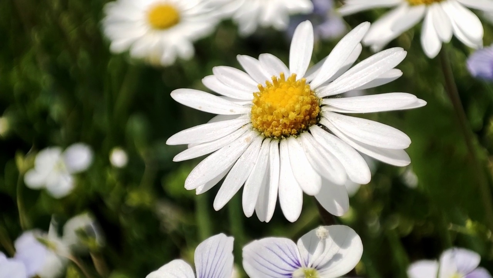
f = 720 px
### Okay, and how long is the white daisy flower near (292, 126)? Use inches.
0.9 inches end to end.

